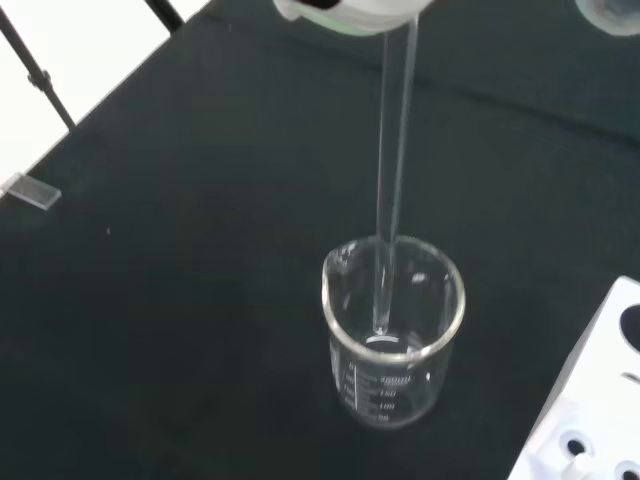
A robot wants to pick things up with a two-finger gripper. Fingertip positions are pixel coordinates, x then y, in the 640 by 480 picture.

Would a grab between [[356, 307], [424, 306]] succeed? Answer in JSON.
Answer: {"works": false, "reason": "too_narrow"}

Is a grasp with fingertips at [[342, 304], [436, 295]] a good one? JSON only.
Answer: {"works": false, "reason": "too_narrow"}

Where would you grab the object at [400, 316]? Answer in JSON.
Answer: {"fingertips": [[304, 308], [477, 325]]}

